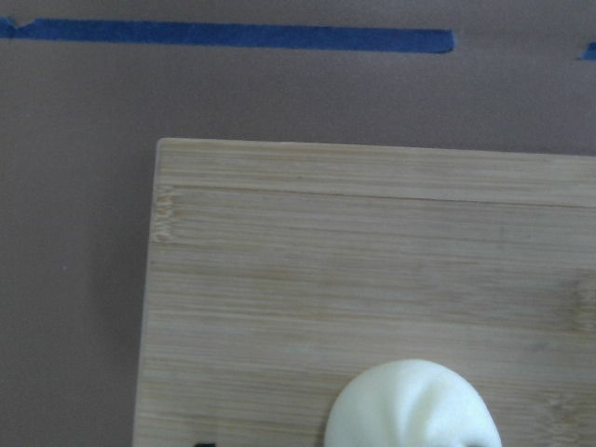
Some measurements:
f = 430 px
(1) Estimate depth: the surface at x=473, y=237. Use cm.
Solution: ~16.3cm
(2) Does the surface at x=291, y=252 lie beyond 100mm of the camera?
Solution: yes
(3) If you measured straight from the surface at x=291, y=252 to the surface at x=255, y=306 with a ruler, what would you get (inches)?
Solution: ~1.0in
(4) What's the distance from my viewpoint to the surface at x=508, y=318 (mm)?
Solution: ~161mm
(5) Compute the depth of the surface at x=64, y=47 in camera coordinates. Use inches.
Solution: ~7.6in
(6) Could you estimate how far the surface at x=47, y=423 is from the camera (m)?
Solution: ~0.185m
